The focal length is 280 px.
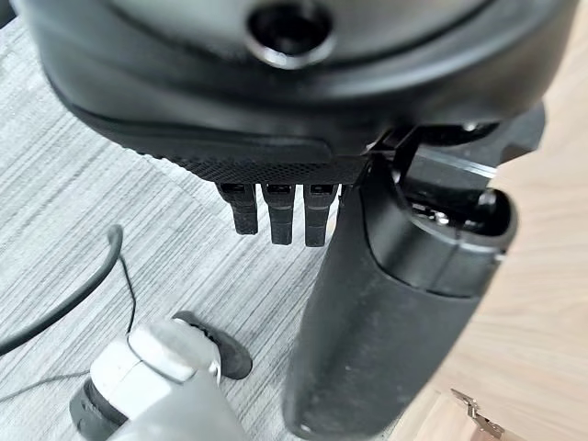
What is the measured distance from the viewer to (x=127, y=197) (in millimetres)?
574

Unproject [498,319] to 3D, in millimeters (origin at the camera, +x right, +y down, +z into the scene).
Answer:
(197, 90, 284)

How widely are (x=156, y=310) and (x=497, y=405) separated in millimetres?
598

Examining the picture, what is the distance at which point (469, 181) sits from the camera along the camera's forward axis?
0.053 m

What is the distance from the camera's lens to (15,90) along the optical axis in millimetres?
561

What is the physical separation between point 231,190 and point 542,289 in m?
0.247

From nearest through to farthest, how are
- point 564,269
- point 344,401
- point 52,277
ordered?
1. point 344,401
2. point 564,269
3. point 52,277

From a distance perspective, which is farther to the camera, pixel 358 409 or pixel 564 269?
pixel 564 269

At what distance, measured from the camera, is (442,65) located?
39mm

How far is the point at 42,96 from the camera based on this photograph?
56.9 centimetres

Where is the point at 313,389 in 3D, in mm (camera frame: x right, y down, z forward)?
(2, 47, 84)

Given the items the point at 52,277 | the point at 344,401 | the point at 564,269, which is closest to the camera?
the point at 344,401

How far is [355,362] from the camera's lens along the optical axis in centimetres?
6.7

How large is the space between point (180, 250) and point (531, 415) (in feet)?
2.025

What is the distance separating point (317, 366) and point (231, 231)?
0.547m

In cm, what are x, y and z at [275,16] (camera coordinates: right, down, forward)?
(-0.4, -3.0, 3.9)

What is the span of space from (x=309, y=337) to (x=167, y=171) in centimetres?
61.4

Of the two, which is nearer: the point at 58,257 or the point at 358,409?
the point at 358,409

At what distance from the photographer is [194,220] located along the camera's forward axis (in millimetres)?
590

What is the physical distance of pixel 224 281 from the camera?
22.88 inches

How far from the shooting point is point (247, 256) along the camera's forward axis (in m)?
0.594

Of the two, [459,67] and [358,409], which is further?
[358,409]

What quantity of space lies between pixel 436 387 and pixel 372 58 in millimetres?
691
